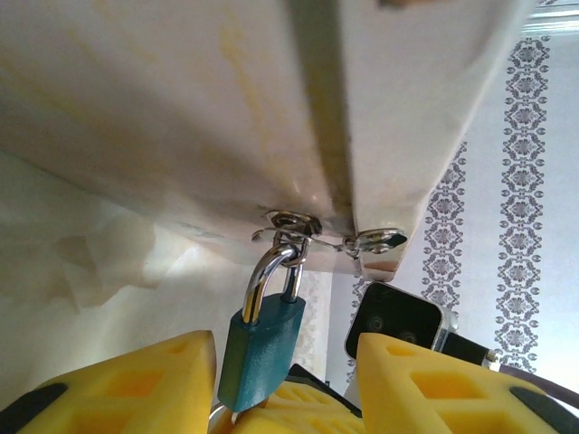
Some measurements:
1. what in-plane offset gets the end effector aligned with the small teal padlock at (x=261, y=349) in the wrist cam view
(in m) Reply in plain English.
Shift 0.006 meters to the left and 0.004 meters up.
